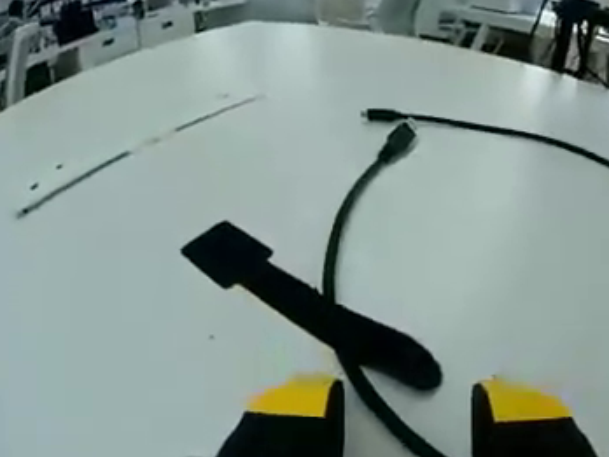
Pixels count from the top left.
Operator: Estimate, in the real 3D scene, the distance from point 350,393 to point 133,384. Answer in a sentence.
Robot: The distance is about 9.3 cm.
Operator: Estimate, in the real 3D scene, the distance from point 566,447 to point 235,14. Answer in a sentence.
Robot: The distance is about 295.4 cm.
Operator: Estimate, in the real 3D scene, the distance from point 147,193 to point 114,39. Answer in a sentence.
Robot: The distance is about 214.2 cm.
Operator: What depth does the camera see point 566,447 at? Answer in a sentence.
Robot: It's 5.7 cm away.
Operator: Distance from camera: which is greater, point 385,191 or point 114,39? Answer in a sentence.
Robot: Point 114,39, it's more distant.
